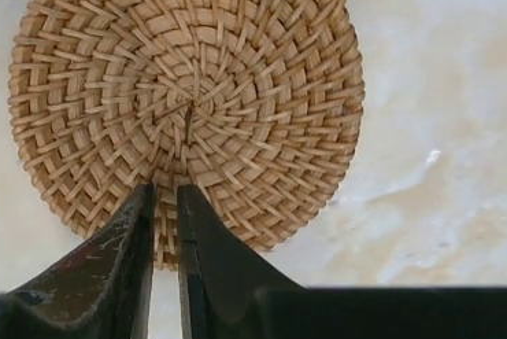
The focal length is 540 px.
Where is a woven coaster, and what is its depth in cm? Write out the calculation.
Location: (184, 52)
Endpoints: (12, 119), (359, 54)
Size in pixels = √((359 − 12)² + (119 − 54)²) = 353 px
True size ≈ 9.4 cm
Distance = focal length × true size / size in pixels = 540 × 9.4 / 353 = 14.4 cm
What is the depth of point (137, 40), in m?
0.14
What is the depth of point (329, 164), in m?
0.15
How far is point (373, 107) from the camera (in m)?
0.15
